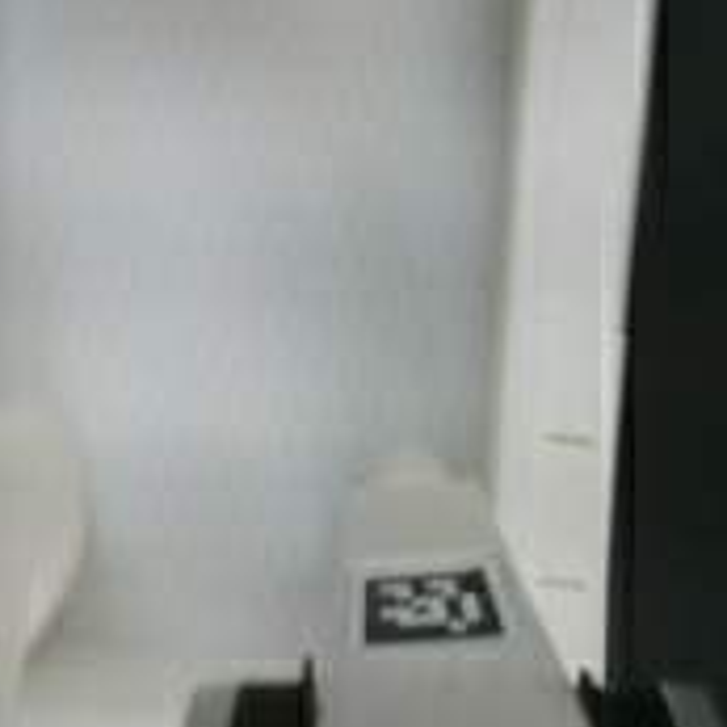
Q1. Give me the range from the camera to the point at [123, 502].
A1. 0.183 m

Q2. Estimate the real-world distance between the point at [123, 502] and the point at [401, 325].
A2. 0.079 m

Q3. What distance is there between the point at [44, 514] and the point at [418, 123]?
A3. 0.105 m

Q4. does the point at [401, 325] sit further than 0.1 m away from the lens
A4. yes

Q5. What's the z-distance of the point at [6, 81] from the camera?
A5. 0.178 m

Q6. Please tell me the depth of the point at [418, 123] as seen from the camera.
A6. 0.173 m

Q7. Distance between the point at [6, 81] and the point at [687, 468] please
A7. 0.188 m

